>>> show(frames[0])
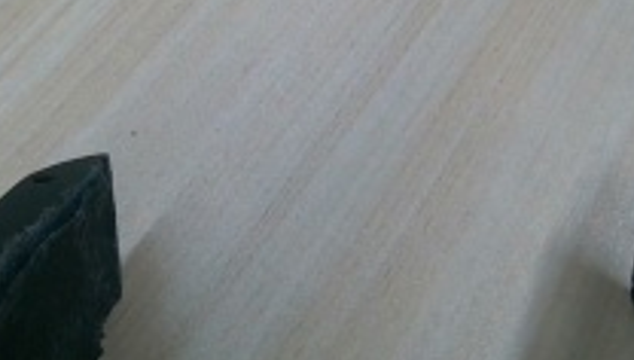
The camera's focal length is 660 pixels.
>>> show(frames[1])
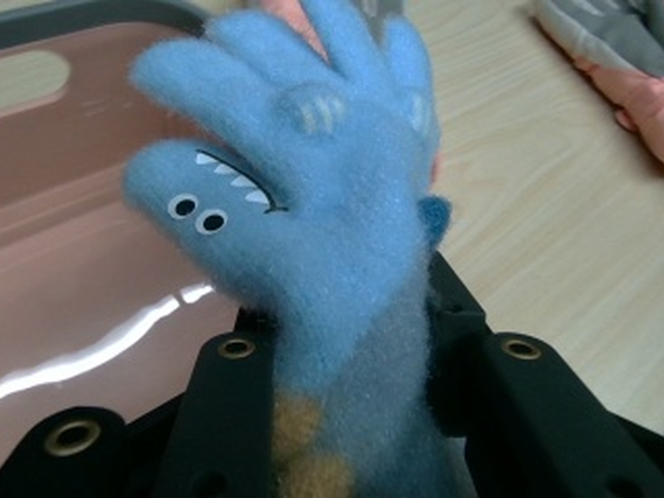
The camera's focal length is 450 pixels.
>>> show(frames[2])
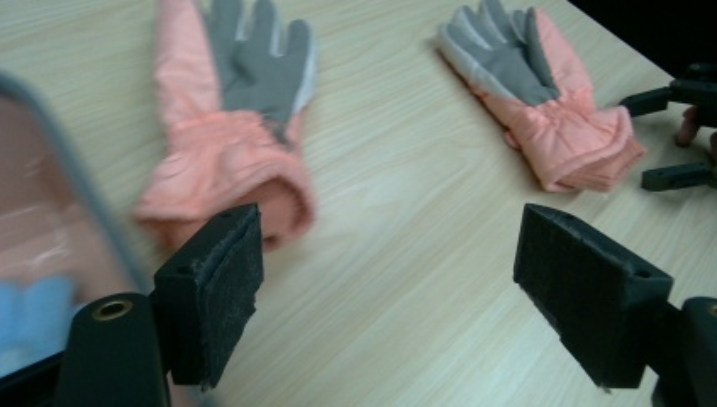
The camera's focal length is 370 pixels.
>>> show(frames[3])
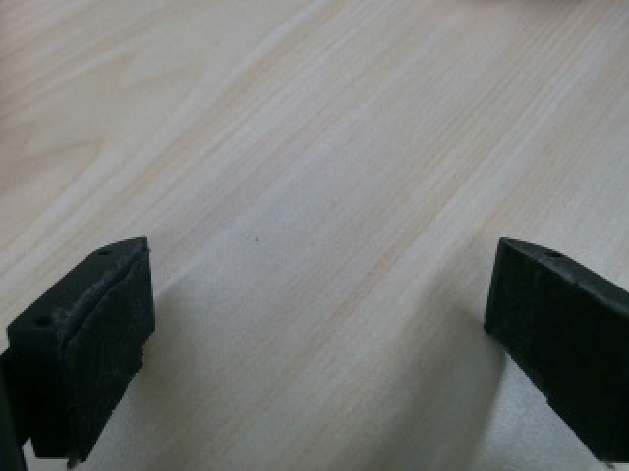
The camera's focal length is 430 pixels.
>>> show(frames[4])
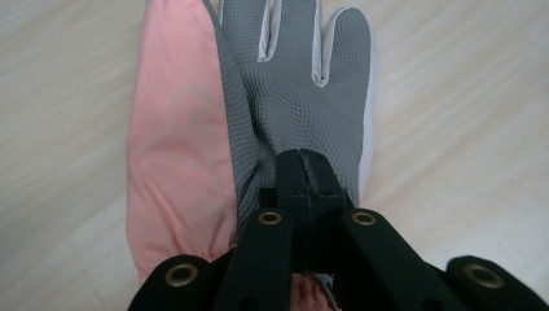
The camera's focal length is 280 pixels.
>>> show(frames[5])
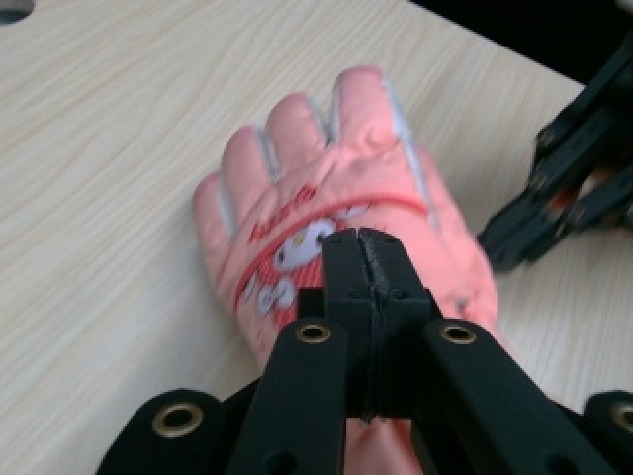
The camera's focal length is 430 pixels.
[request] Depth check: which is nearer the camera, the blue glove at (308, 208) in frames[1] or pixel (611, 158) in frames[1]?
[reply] The blue glove at (308, 208) in frames[1]
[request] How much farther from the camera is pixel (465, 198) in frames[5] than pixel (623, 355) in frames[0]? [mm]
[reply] 187 millimetres
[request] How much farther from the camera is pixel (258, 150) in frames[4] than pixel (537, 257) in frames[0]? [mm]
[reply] 20 millimetres
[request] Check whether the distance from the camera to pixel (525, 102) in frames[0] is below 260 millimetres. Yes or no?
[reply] Yes
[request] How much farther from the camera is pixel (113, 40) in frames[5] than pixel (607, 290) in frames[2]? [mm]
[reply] 241 millimetres
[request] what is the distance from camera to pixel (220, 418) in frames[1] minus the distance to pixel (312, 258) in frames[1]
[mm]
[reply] Approx. -25 millimetres
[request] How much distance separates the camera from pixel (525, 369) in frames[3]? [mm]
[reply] Approx. 83 millimetres
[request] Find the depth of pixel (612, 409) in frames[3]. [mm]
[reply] Approx. 66 millimetres
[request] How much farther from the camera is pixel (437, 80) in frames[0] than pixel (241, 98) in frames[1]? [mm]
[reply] 26 millimetres
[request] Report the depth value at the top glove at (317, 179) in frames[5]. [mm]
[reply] Approx. 162 millimetres
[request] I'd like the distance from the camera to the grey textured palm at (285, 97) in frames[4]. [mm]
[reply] Approx. 128 millimetres
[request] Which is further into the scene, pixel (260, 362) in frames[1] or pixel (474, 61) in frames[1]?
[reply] Pixel (474, 61) in frames[1]
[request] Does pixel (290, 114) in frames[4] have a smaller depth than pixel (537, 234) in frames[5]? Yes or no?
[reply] Yes
